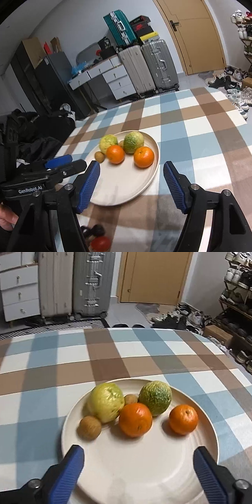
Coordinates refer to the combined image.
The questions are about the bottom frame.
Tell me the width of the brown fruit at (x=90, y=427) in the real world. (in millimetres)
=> 29
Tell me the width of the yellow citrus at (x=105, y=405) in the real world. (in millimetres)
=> 43
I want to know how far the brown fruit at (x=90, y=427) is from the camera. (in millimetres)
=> 204
